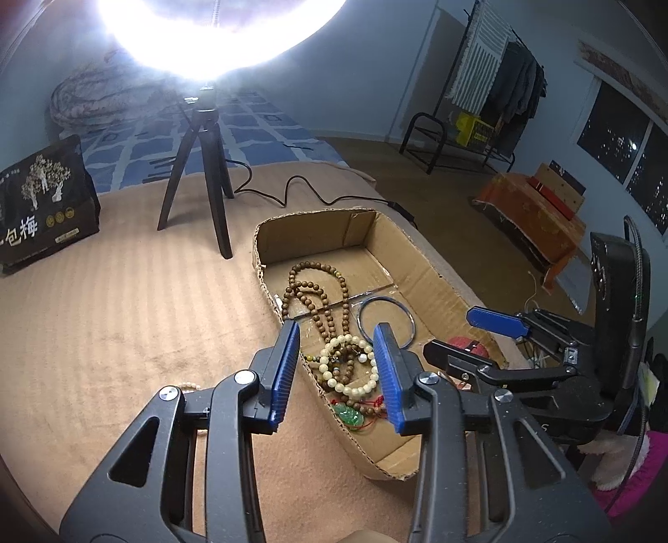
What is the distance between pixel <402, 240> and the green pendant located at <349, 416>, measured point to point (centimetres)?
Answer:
about 20.4 cm
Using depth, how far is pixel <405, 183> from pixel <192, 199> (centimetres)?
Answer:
about 129.2 cm
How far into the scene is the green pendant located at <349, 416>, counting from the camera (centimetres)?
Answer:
about 18.9 cm
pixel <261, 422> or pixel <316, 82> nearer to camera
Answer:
pixel <261, 422>
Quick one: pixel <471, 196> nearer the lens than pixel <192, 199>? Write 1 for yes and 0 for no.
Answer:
0
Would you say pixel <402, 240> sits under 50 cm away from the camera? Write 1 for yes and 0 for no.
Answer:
1
